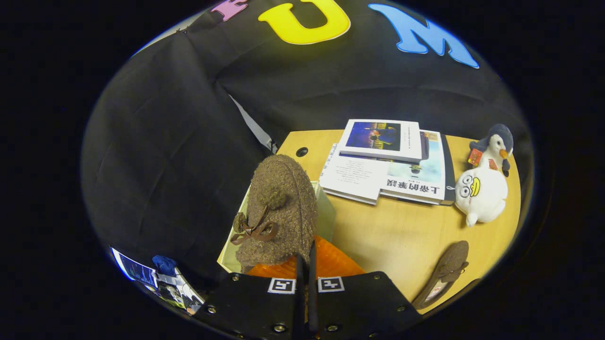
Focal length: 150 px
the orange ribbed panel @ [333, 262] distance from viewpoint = 9.1 cm
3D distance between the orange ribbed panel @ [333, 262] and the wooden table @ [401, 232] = 32.8 cm
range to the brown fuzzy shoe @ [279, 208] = 12.5 cm
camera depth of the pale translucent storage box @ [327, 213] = 35.2 cm
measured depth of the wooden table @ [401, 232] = 31.7 cm
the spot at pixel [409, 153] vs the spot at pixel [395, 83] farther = the spot at pixel [395, 83]
